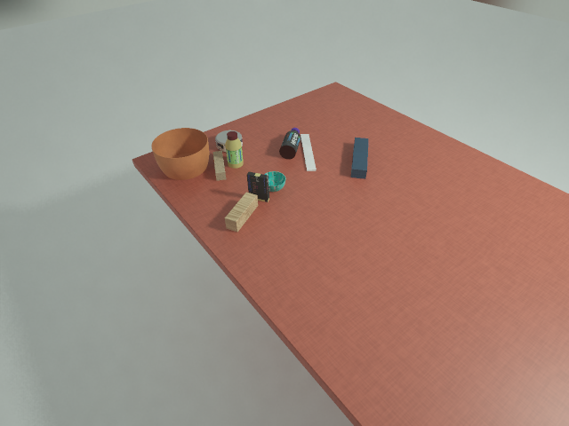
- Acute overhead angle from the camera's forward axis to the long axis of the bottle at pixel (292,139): 13°
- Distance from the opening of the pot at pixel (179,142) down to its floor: 8 cm
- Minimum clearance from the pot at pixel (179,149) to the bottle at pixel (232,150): 5 cm
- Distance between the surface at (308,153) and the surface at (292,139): 7 cm
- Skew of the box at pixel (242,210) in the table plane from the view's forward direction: 26°
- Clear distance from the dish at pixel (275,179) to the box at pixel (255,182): 2 cm
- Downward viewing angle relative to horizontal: 43°
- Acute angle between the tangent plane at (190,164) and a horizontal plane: 85°
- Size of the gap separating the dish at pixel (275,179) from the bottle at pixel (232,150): 11 cm
